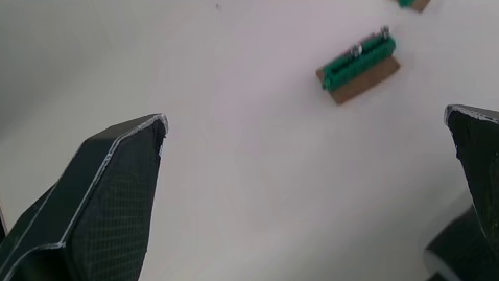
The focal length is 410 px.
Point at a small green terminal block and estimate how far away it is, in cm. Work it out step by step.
Pixel: (379, 46)
Endpoints: (322, 82), (391, 38)
Apparent size = sqrt((391 - 322)**2 + (82 - 38)**2) = 82 px
Real size ~ 4.7 cm
Depth = focal length * real size / apparent size = 410 * 4.7 / 82 = 23.5 cm
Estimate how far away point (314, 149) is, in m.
0.23
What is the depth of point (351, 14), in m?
0.26
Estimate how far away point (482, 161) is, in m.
0.09
